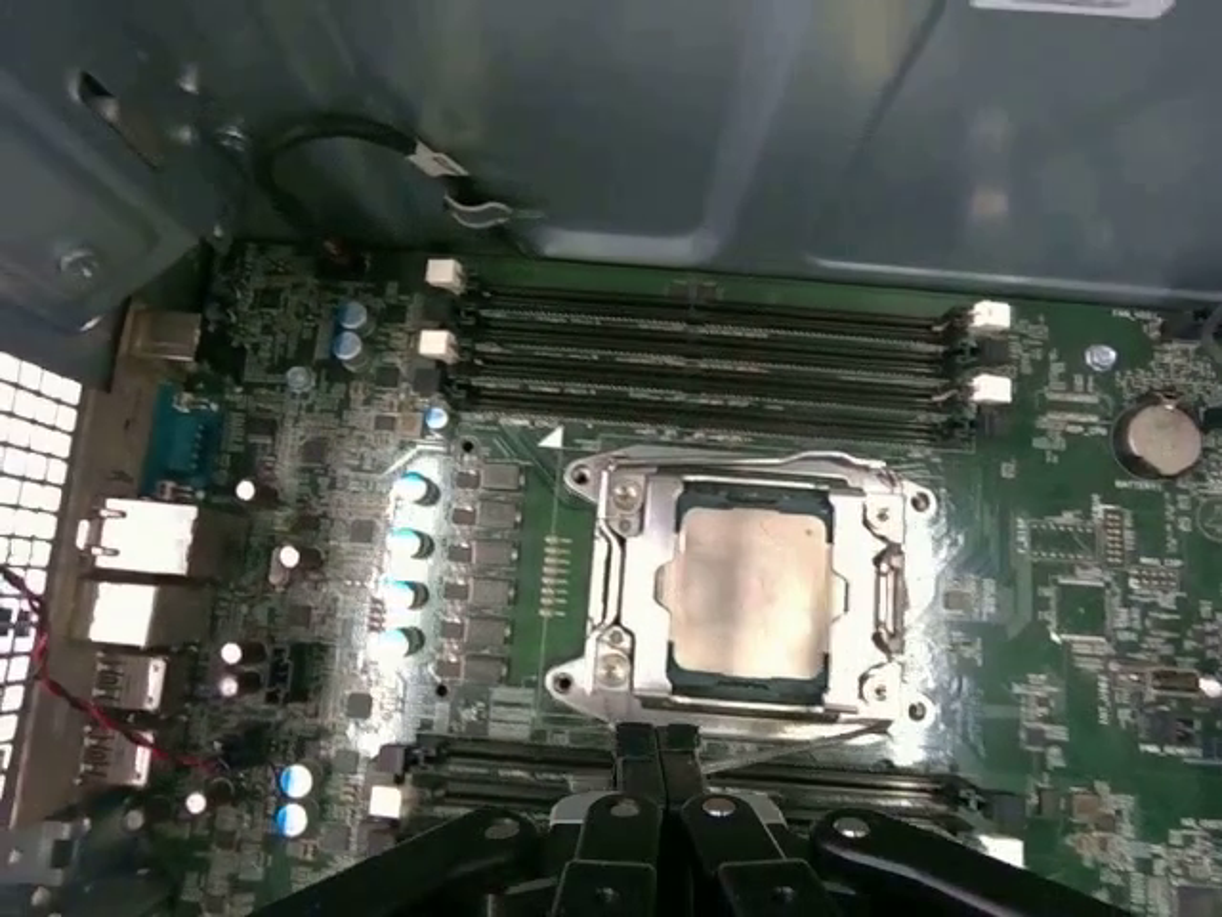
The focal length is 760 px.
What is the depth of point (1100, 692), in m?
0.201
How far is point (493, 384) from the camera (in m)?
0.212
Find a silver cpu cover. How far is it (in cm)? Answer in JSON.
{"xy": [625, 574], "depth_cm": 20.0}
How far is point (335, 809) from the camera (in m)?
0.195
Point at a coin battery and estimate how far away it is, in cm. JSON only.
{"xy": [1158, 436], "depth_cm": 20.6}
